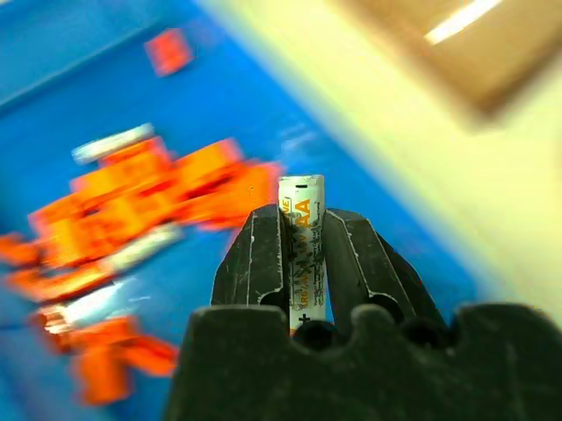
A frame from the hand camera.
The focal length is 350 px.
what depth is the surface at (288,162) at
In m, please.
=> 0.253 m
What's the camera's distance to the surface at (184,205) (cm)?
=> 23.0 cm
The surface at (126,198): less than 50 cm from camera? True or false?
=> true
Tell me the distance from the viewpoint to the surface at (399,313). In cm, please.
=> 6.3 cm
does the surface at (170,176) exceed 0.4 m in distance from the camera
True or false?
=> false
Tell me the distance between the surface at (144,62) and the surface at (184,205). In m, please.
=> 0.133 m
